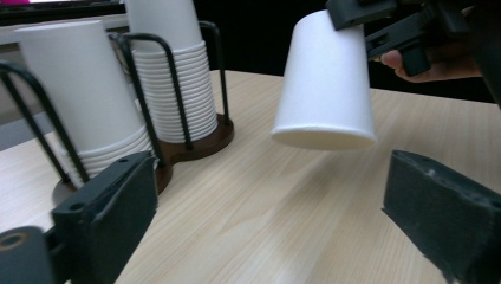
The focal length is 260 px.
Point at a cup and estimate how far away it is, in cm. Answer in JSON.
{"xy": [324, 111], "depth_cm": 16.4}
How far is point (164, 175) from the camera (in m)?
0.242
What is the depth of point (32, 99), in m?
1.336
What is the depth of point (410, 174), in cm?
7.9
